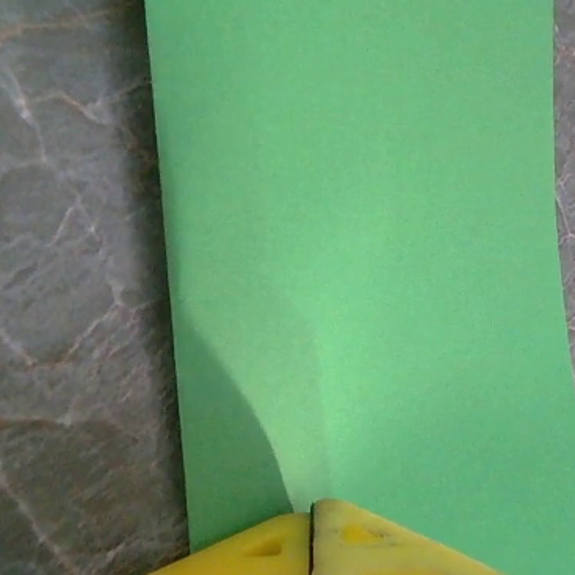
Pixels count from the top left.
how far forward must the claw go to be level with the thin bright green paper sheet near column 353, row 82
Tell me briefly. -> Roughly 3.1 cm.
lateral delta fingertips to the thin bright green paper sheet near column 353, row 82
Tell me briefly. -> Looks like 0.5 cm right.
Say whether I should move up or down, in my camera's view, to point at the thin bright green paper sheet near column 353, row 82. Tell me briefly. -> I'd say up.
